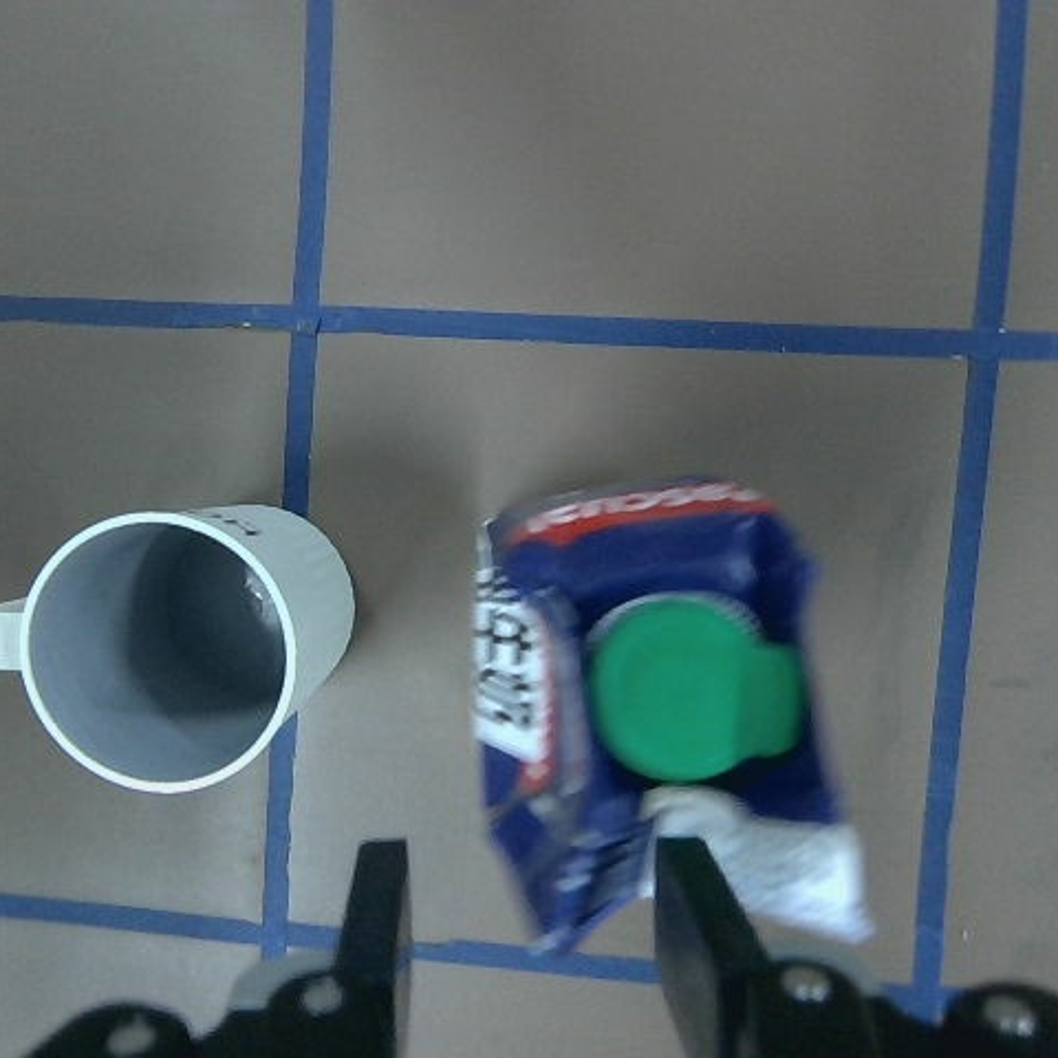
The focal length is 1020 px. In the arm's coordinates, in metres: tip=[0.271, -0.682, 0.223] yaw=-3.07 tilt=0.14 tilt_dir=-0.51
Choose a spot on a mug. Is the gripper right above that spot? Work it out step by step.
Mug: at (168, 638)
Where the gripper would land: (546, 784)
Gap right in the image ≈ -0.147 m
Gap up in the image ≈ 0.016 m
Image right, in the arm's axes = (cos(yaw), sin(yaw)) = (cos(-3.07), sin(-3.07)) = (-0.997, -0.072)
Image up, in the arm's axes = (-sin(yaw), cos(yaw)) = (0.072, -0.997)
Move = gap right × image right + gap up × image up = -0.147 × (-0.997, -0.072) + 0.016 × (0.072, -0.997) = (0.148, -0.005) m
Target = tip + move = (0.271, -0.682) + (0.148, -0.005) = (0.419, -0.687) m
Length of the move = √(0.148² + (-0.005)²) = 0.148 m
Lined up (within 0.02 m)? 0.148 ≥ 0.02, so no
